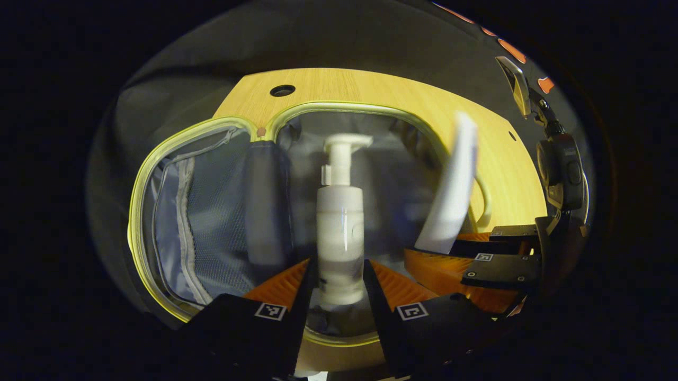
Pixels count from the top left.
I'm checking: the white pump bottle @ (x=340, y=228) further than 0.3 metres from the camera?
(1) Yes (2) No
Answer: 2
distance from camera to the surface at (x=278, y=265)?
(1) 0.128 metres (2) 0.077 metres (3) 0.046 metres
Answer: 1
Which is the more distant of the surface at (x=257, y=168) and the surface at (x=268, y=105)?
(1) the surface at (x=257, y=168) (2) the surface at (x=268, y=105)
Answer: 2
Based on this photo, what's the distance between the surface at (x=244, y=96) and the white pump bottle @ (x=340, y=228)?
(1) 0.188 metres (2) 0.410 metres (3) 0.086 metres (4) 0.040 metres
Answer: 2
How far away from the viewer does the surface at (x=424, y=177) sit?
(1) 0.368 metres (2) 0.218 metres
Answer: 2
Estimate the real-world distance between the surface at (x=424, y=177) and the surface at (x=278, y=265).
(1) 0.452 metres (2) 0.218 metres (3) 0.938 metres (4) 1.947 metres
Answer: 2
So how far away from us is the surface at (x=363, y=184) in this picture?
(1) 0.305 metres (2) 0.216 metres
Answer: 2
